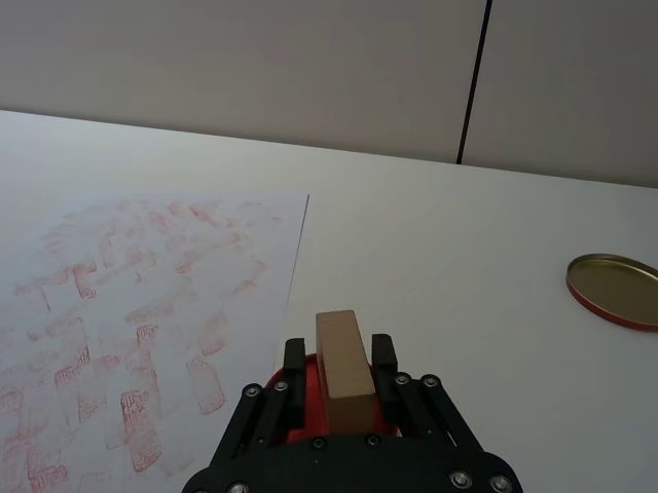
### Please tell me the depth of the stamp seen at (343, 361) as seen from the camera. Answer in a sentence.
The range from the camera to the stamp seen at (343, 361) is 15.4 centimetres.

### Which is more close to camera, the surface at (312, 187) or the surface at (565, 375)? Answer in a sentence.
Comparing how far the surface at (312, 187) and the surface at (565, 375) are from the camera, the nearer is the surface at (565, 375).

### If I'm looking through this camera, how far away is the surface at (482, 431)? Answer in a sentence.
The depth of the surface at (482, 431) is 18.1 centimetres.

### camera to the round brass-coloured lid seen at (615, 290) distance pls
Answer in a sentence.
The round brass-coloured lid seen at (615, 290) is at a depth of 24.9 centimetres.

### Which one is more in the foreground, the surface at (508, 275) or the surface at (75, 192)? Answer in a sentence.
Between the surface at (508, 275) and the surface at (75, 192), the lens is nearest to the surface at (508, 275).

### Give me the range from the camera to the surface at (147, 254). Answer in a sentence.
The estimated depth of the surface at (147, 254) from the camera is 27.9 centimetres.

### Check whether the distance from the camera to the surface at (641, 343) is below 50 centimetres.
Yes

